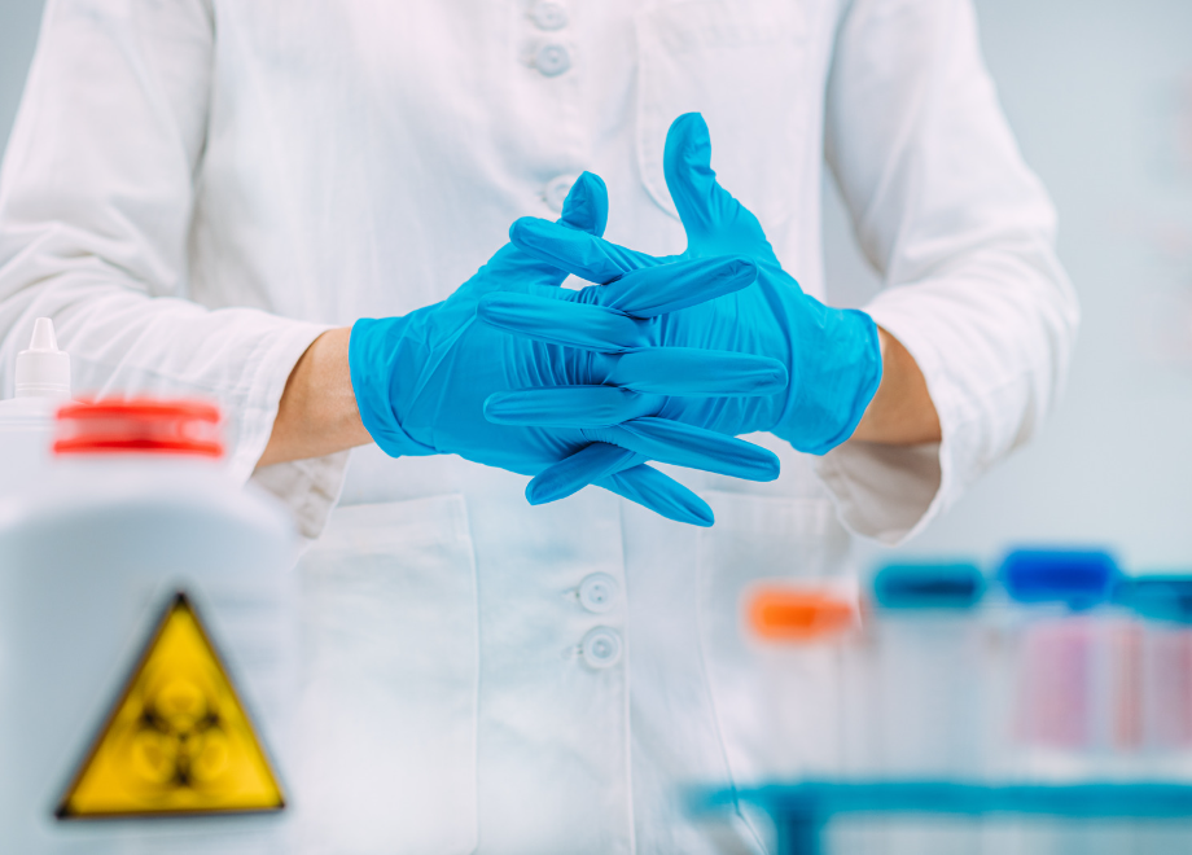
**Would you mind estimating how wide the yellow warning triangle at pixel 174,736 is?**
52 mm

**How long do you think the red bottle cap at pixel 139,428 is?**
44 mm

**Please tell me the depth of the glove cuff at pixel 832,380 as seen from the camera.**
624 mm

**Guess how far the yellow warning triangle at pixel 174,736 is from the lens.**
386 mm

**Along the viewing direction, how far away is the red bottle cap at pixel 139,428?**
384 mm

